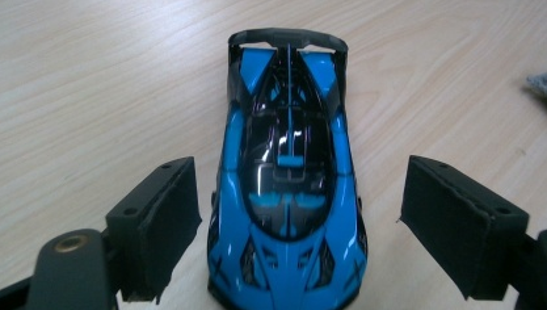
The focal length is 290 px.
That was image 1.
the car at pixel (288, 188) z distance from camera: 126 millimetres
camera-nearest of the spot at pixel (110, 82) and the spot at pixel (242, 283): The spot at pixel (242, 283)
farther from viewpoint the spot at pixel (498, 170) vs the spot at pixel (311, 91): The spot at pixel (498, 170)
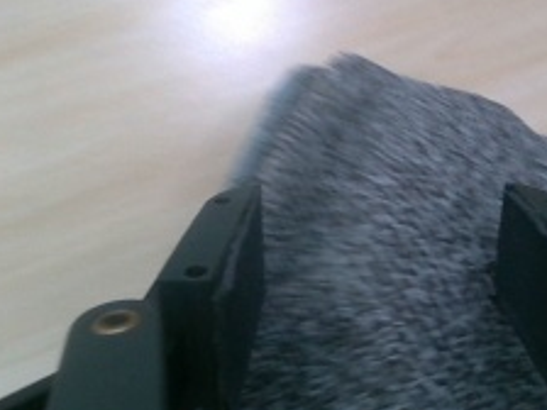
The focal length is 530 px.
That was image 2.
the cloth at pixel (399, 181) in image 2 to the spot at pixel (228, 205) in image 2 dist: 57 millimetres
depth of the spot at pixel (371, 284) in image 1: 134 millimetres
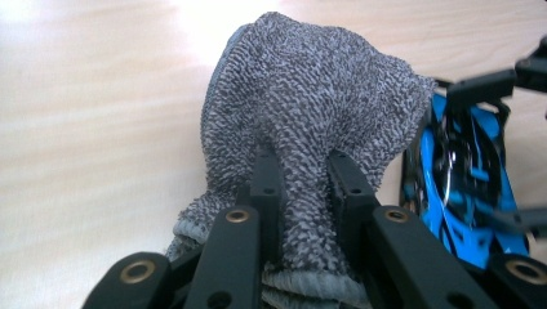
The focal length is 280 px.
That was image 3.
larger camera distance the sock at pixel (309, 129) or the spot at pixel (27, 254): The spot at pixel (27, 254)
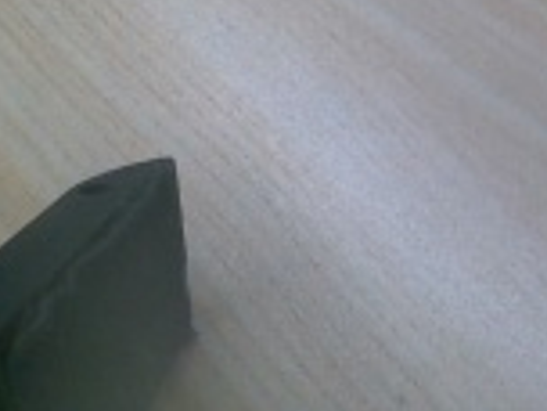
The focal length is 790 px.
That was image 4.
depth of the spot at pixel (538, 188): 106 millimetres
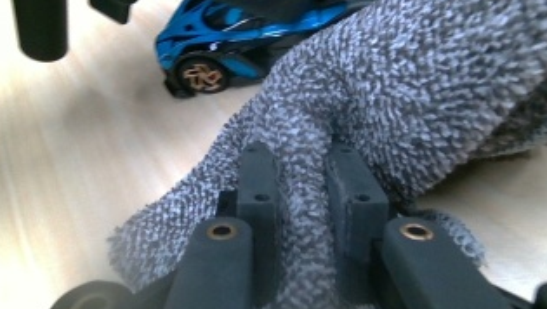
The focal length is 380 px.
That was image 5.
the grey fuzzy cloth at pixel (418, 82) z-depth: 80 millimetres
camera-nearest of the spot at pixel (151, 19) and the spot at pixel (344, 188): The spot at pixel (344, 188)
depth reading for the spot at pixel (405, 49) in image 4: 120 millimetres
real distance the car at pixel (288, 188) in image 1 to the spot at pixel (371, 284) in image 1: 62 millimetres
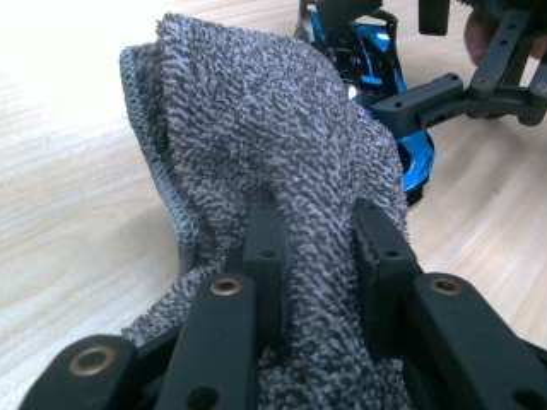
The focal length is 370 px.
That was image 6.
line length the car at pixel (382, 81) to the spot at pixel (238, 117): 141 millimetres
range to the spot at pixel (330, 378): 67 millimetres
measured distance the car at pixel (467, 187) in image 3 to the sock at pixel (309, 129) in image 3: 138 millimetres
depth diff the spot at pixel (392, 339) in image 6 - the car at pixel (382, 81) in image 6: -131 millimetres
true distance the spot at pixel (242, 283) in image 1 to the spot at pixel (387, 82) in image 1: 162 millimetres
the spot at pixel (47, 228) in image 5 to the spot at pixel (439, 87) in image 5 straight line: 168 millimetres
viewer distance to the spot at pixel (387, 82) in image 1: 199 millimetres
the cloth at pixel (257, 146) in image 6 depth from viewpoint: 86 millimetres
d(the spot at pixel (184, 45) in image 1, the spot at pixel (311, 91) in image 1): 110 millimetres
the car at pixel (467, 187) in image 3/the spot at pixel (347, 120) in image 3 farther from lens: The car at pixel (467, 187) in image 3
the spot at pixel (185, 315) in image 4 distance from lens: 108 millimetres
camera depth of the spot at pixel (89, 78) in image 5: 223 millimetres
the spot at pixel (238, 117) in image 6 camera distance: 86 millimetres
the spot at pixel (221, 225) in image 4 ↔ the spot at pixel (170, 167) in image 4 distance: 25 millimetres
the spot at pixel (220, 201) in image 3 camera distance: 97 millimetres
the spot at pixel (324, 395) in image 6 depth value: 67 millimetres
